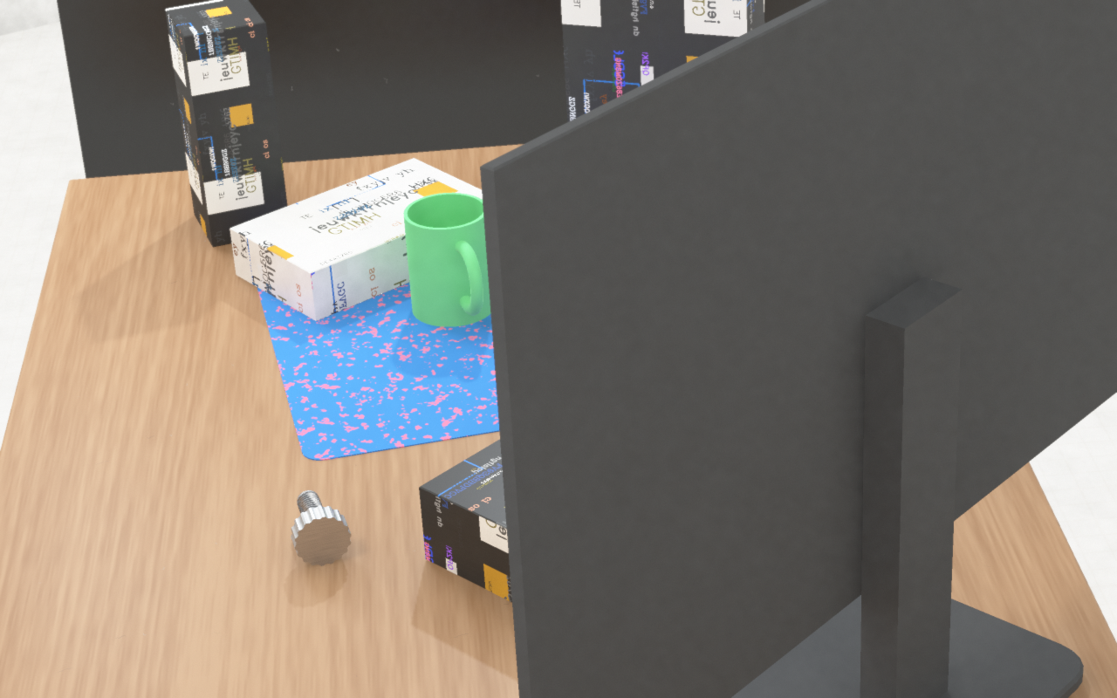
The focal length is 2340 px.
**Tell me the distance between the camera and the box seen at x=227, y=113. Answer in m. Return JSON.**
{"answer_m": 1.94}

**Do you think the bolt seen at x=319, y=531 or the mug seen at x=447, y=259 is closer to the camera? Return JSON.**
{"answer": "bolt"}

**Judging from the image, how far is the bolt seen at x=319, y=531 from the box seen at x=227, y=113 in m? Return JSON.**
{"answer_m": 0.52}

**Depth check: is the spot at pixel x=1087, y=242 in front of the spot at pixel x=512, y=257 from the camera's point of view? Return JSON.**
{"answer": false}

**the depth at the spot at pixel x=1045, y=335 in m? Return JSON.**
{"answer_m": 1.41}

